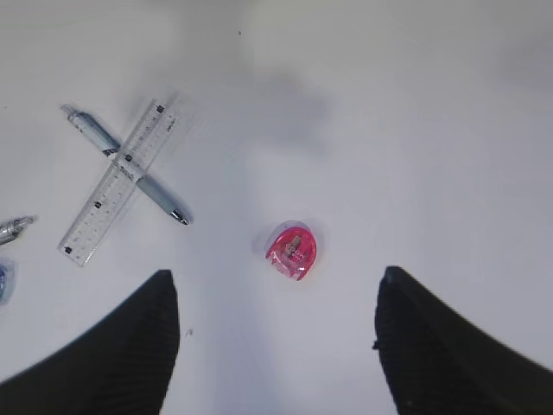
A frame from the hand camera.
The left-right offset of the pen at <83, 121> with respect to the end effector is one hundred sixty millimetres to the left.
The remaining forward travel before the fingers are even with the pen at <83, 121> is two hundred sixty-six millimetres.
